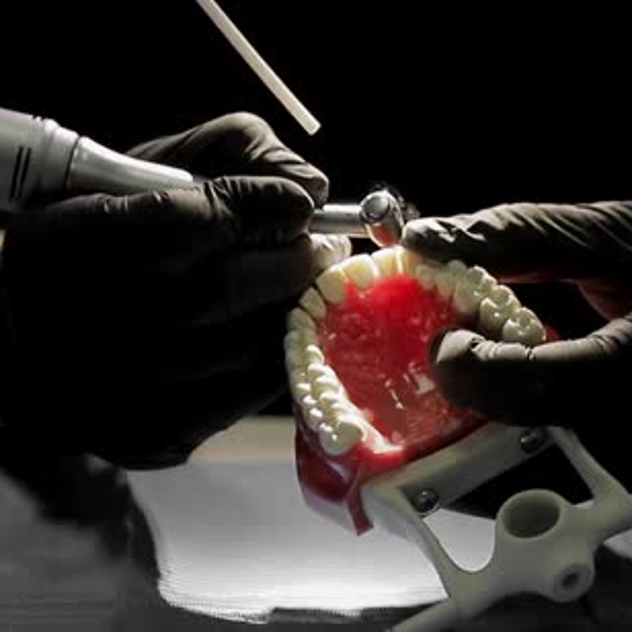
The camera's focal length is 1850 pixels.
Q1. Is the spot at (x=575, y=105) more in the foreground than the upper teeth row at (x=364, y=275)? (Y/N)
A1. N

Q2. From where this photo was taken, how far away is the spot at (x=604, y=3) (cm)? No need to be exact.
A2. Roughly 67 centimetres

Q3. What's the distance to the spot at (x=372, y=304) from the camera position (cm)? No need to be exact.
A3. Roughly 48 centimetres

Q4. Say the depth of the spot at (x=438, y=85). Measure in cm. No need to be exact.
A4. Roughly 67 centimetres

